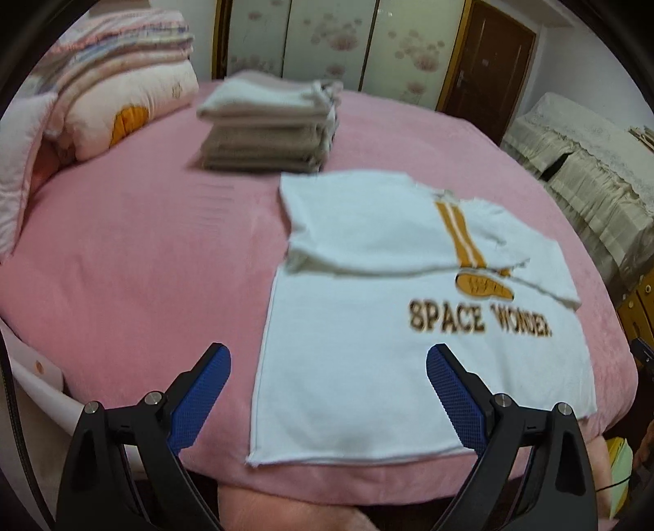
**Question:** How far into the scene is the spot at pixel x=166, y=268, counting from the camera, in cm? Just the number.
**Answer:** 25.3

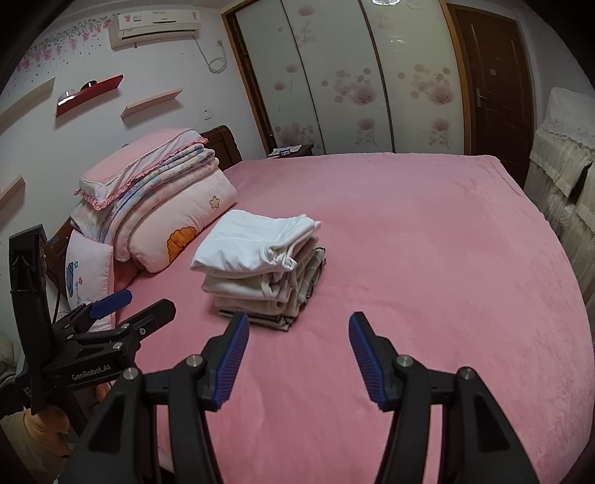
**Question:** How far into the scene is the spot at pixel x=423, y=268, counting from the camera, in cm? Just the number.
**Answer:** 52.5

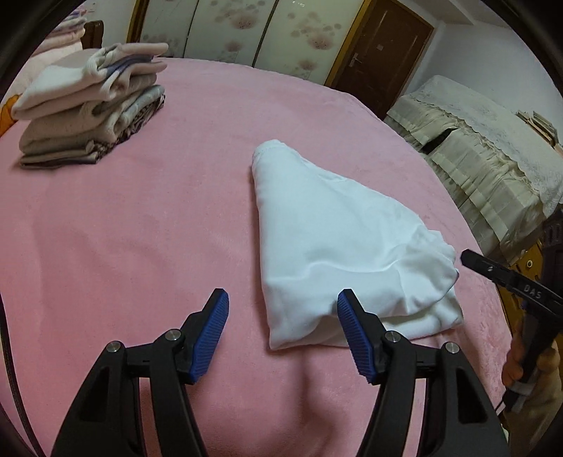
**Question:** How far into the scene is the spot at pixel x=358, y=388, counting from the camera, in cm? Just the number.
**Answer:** 14.3

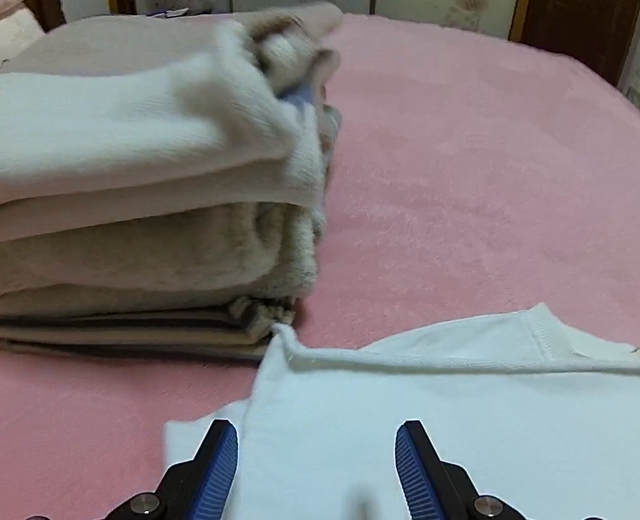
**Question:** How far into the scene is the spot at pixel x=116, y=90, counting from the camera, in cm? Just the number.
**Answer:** 16.5

